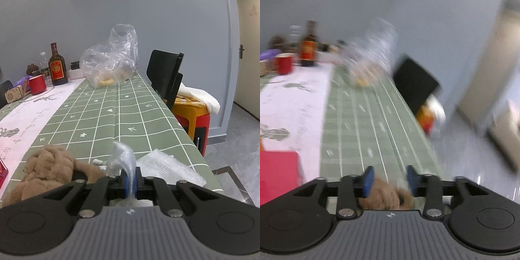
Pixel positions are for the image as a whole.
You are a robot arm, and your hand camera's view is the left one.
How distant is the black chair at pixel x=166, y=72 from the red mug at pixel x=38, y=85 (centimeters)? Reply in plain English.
The 3D distance between the red mug at pixel x=38, y=85 and the black chair at pixel x=166, y=72 comes to 62.1 cm.
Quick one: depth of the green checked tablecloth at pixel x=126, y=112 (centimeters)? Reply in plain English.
The green checked tablecloth at pixel x=126, y=112 sits 35.9 cm from the camera.
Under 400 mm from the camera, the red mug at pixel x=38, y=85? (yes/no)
no
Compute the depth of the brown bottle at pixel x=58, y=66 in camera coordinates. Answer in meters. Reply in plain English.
The brown bottle at pixel x=58, y=66 lies at roughly 0.710 m from the camera.
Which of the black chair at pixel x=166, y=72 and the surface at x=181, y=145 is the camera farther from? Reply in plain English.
Looking at the black chair at pixel x=166, y=72 and the surface at x=181, y=145, the one further back is the black chair at pixel x=166, y=72.
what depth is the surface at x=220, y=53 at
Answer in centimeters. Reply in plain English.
In this image, the depth of the surface at x=220, y=53 is roughly 91.5 cm.
